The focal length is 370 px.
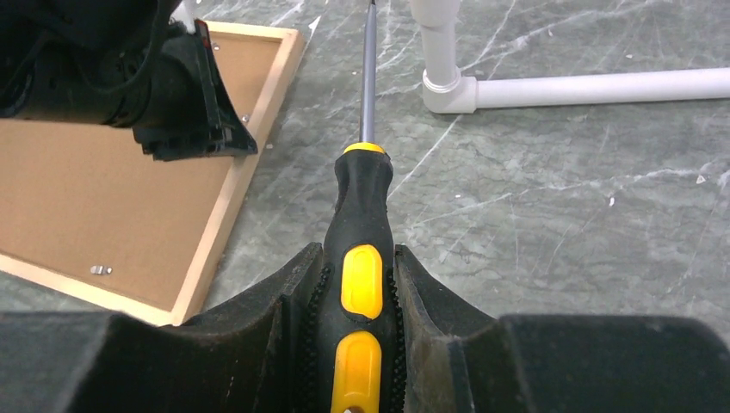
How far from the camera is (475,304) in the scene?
31.2 centimetres

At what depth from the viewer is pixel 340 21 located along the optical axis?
0.44m

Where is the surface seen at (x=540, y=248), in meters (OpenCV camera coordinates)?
(0.143, 0.037, 0.317)

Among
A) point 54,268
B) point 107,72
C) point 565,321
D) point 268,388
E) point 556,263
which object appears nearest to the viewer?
point 565,321

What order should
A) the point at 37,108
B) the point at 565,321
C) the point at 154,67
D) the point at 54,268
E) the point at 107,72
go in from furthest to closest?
the point at 54,268
the point at 154,67
the point at 107,72
the point at 37,108
the point at 565,321

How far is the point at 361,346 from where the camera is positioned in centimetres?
9.3

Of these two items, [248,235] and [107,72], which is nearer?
[107,72]

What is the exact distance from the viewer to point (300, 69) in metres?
0.42

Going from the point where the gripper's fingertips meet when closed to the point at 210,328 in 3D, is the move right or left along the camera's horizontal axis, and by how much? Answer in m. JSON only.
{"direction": "left", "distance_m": 0.023}

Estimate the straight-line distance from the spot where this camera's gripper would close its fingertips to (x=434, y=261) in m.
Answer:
0.19

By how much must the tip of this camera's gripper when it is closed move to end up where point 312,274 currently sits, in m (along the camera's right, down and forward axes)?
(-0.012, 0.003, -0.035)

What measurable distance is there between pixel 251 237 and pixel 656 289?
1.157ft

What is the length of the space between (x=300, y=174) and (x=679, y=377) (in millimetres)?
366

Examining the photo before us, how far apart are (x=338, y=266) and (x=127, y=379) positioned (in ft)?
0.26

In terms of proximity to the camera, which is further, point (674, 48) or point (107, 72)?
point (674, 48)

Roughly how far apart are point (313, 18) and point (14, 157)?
0.41 meters

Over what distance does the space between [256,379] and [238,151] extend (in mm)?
306

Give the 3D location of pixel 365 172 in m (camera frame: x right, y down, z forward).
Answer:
(-0.002, -0.011, 0.131)

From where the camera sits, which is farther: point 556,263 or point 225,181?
point 225,181

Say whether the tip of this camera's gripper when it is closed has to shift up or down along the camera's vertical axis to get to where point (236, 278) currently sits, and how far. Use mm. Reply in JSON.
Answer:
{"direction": "down", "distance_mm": 52}

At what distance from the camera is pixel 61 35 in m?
0.18

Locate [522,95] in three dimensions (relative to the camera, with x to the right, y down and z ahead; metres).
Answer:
(0.138, -0.100, 0.342)

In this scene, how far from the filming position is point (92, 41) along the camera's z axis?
0.18 metres

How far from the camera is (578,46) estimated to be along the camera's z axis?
371 millimetres

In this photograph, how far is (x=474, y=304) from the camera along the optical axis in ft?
1.02

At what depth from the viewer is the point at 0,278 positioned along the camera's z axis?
1.327 feet

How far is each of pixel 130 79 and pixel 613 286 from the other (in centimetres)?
37.6
